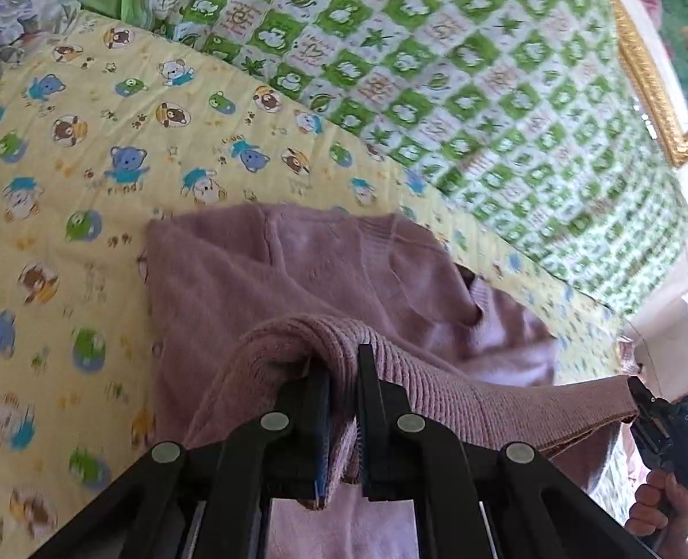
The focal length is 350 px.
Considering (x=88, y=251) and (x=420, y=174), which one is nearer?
(x=88, y=251)

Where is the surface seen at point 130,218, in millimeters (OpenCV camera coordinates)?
(-151, -42, 215)

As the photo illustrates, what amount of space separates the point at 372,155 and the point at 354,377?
1.075 ft

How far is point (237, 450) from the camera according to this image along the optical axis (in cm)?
6.8

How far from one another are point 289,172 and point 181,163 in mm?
103

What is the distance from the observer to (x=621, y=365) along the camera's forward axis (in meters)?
0.706

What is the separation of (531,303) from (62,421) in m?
0.600

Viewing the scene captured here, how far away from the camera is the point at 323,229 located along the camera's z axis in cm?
29.7

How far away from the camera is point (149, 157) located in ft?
0.763

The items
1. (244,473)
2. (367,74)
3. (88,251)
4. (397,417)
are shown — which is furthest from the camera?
(367,74)

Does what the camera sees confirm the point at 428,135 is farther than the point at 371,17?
Yes

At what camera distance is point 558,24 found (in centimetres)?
24.9

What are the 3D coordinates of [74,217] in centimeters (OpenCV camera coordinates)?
(-18.8, -4.1, 19.1)

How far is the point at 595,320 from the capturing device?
26.32 inches

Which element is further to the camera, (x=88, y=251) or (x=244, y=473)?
(x=88, y=251)

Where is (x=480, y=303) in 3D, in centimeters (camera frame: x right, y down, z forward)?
(16.2, 2.9, 39.6)

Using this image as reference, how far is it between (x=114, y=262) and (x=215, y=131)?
0.145 metres

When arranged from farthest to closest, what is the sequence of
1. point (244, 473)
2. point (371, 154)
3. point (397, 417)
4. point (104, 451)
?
point (371, 154) > point (104, 451) > point (397, 417) > point (244, 473)

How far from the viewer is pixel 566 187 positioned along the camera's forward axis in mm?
445

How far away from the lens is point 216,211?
25.1 cm

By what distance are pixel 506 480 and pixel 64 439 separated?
226 millimetres

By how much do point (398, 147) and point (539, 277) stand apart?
1.173 ft

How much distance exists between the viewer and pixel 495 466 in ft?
0.219
